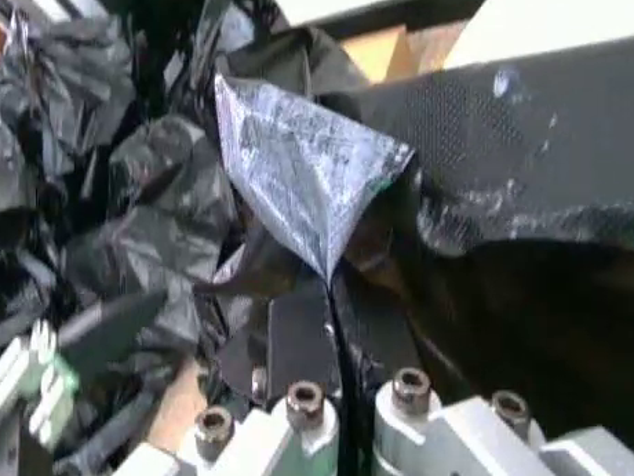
<question>Estimate depth: the spot at pixel [46, 13].</question>
<answer>Roughly 94.1 centimeters</answer>
<question>the spot at pixel [72, 68] vs the spot at pixel [13, 375], which is further away</question>
<answer>The spot at pixel [72, 68]</answer>
<question>How far away from the viewer does the spot at pixel [192, 10] sit?</question>
<answer>Roughly 90.2 centimeters</answer>
<question>Which is closer: the spot at pixel [28, 275], the spot at pixel [58, 409]?</question>
<answer>The spot at pixel [58, 409]</answer>
<question>How far is the spot at pixel [13, 375] located from the spot at pixel [43, 398]?</question>
<answer>Roughly 1.8 centimeters</answer>
<question>distance from camera to the spot at pixel [43, 398]?</question>
<answer>Roughly 21.7 centimeters</answer>
